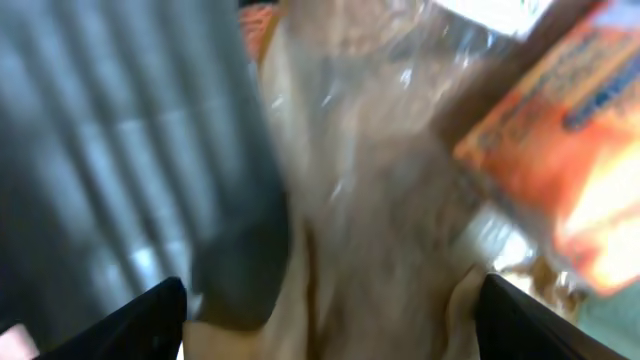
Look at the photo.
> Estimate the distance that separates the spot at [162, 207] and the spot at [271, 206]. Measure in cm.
3.2cm.
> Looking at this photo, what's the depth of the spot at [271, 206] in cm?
9.8cm.
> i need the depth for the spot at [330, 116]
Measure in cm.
9.3cm.
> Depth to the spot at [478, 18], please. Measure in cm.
8.8cm.
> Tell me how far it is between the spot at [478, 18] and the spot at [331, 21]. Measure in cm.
4.0cm.
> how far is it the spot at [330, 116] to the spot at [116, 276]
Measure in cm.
8.2cm.
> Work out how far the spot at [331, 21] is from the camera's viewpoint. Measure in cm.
8.7cm.
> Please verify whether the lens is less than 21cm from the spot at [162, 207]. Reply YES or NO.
YES.
